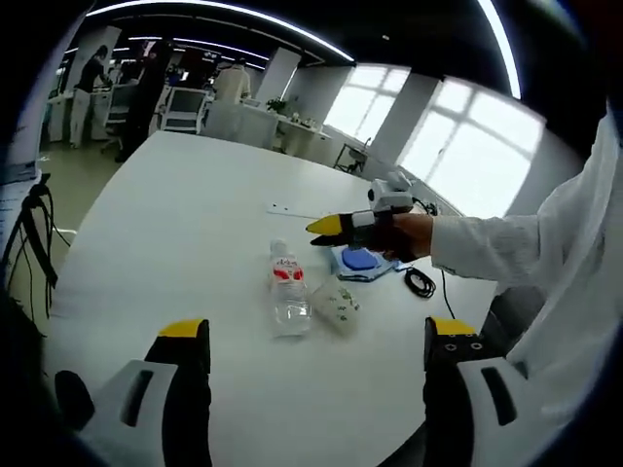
[INFO] white table position in the image: x=175, y=224
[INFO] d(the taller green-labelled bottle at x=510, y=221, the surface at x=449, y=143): Not in this picture.
[INFO] small white pouch (x, y): x=338, y=306
